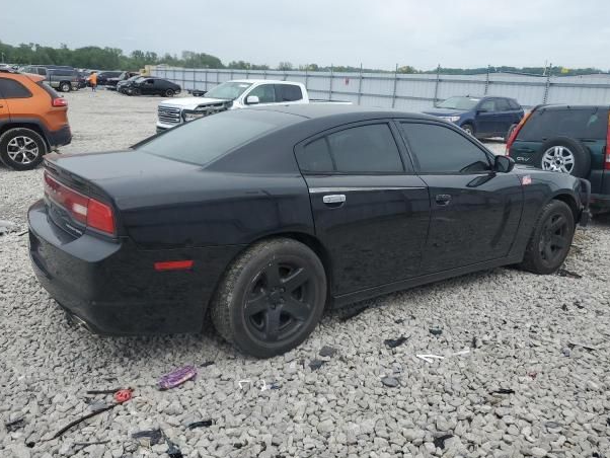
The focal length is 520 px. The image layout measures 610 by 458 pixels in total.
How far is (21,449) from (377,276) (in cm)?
232

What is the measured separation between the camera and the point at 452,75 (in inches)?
938

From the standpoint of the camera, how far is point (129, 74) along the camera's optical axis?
49311mm

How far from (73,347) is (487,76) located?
22715 millimetres

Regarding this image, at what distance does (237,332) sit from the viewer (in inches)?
119

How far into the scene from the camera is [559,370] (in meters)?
3.27

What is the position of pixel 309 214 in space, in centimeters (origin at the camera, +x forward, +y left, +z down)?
(317, -3, -9)

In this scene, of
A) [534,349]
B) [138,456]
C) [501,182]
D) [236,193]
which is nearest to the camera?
[138,456]

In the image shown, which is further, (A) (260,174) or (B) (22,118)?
(B) (22,118)

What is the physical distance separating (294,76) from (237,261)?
106ft

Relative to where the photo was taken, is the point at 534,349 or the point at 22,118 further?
the point at 22,118

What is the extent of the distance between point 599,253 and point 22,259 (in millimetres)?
5850

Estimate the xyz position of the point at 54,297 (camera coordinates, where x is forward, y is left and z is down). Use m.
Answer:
(3.01, 1.46, 0.40)

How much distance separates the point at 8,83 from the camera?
8744mm

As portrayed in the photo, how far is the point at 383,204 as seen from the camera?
3.51 metres

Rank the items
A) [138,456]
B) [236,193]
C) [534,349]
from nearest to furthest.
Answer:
[138,456] < [236,193] < [534,349]

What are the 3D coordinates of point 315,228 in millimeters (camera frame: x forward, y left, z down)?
(3210, -65, -3)

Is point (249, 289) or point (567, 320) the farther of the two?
point (567, 320)

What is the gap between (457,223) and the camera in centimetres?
399

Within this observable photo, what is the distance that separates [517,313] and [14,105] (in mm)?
8455

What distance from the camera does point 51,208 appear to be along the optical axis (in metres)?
3.24

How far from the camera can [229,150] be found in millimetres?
3192

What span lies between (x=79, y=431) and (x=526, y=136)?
6.68 meters
